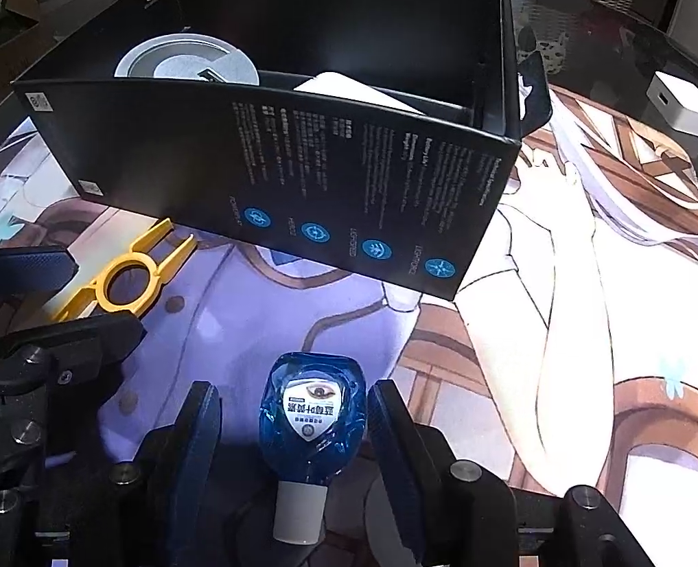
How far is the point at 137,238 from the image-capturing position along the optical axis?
0.16m

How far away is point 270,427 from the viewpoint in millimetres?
111

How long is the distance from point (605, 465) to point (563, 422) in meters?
0.03

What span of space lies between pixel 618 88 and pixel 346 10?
8.59 inches

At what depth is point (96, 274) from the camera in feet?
0.49

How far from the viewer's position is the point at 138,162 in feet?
0.44

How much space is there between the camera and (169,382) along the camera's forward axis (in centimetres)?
13.0

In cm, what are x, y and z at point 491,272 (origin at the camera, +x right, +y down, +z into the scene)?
(5.5, -0.4, 15.6)

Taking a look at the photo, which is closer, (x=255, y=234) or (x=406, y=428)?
(x=406, y=428)

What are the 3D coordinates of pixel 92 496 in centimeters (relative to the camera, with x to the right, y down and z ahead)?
(-4.6, 4.0, 6.1)

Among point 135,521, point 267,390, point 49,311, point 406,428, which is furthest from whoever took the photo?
point 49,311

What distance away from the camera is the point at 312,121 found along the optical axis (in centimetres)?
9.9

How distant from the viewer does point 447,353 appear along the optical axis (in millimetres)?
139

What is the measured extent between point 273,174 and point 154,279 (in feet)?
0.21

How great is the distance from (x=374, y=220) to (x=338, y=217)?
12 mm

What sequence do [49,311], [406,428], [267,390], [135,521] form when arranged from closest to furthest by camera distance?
[135,521]
[406,428]
[267,390]
[49,311]

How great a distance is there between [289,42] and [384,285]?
14.5 cm

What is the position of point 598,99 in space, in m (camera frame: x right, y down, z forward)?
(0.174, -0.123, 0.231)

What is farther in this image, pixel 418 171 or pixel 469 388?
pixel 469 388

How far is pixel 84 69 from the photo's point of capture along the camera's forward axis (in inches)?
5.58

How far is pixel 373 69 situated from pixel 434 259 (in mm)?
124

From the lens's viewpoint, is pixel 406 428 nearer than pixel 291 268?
Yes

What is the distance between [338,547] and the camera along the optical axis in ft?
0.35
